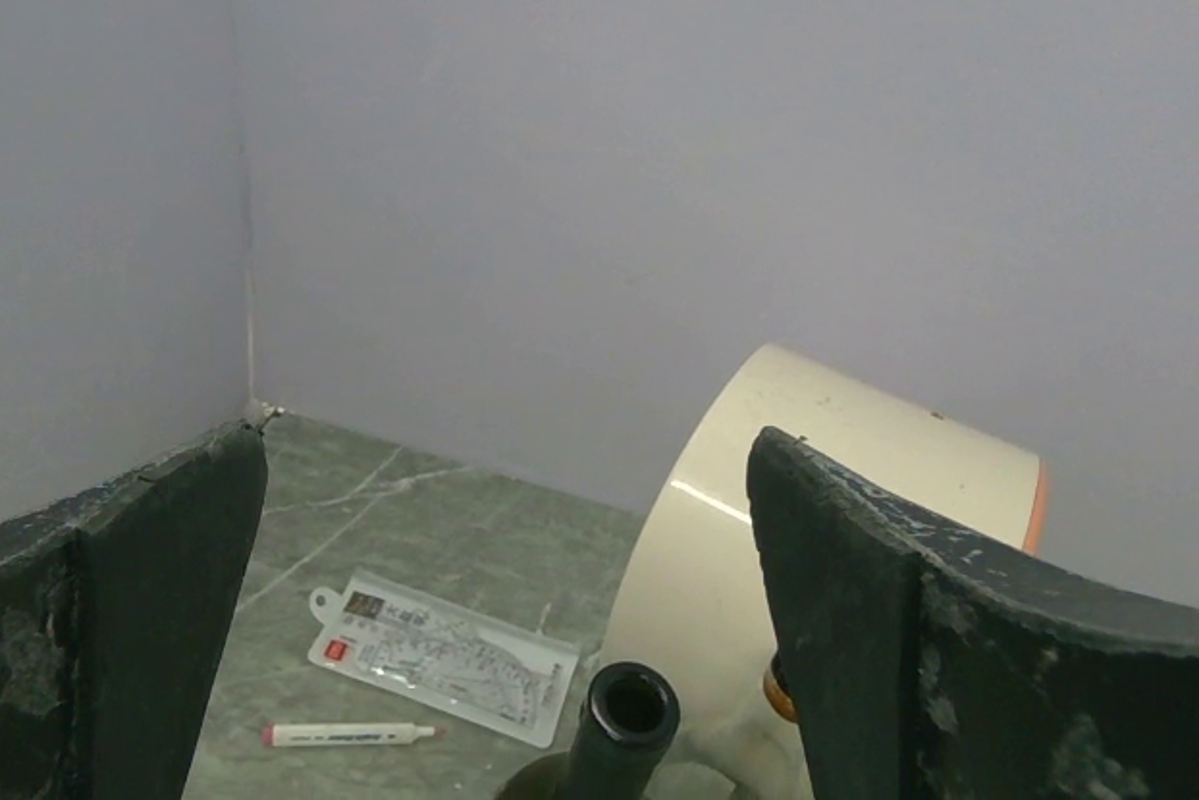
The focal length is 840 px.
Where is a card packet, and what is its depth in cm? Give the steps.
Location: (438, 631)
Endpoints: (310, 609), (563, 699)
Apparent size = √((563 - 310)² + (699 - 609)²) = 269 px
True size ≈ 18.9 cm
Depth = focal length · true size / apparent size = 840 · 18.9 / 269 = 59.0 cm
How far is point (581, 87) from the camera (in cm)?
56.2
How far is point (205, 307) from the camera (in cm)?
65.2
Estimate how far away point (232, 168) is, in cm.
63.9
